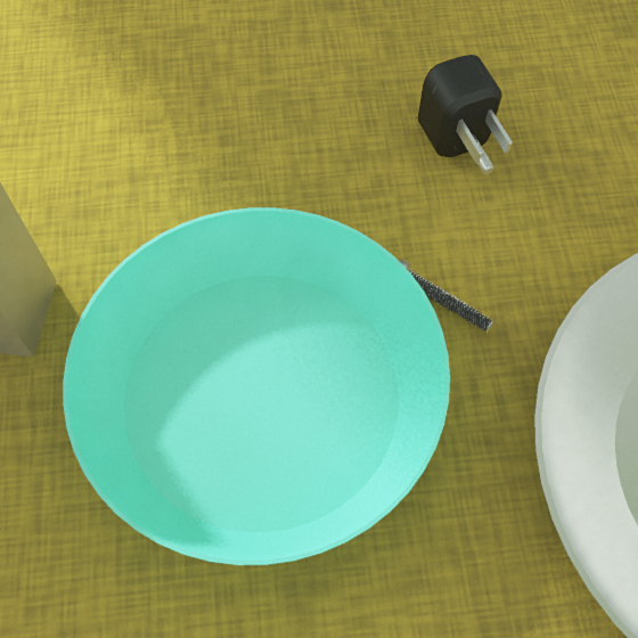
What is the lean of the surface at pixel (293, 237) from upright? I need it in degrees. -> 29
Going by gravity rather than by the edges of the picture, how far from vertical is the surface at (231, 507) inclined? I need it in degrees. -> 90
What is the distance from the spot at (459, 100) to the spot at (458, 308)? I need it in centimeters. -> 8
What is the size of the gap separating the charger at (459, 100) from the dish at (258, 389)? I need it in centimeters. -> 6
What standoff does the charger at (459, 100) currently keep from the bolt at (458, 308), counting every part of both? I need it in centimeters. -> 5
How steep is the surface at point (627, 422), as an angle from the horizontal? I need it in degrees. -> 0
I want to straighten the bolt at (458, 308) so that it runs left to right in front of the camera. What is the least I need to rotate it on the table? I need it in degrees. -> 36
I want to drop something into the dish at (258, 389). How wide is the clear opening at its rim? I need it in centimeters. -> 12
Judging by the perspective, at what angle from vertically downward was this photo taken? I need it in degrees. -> 27
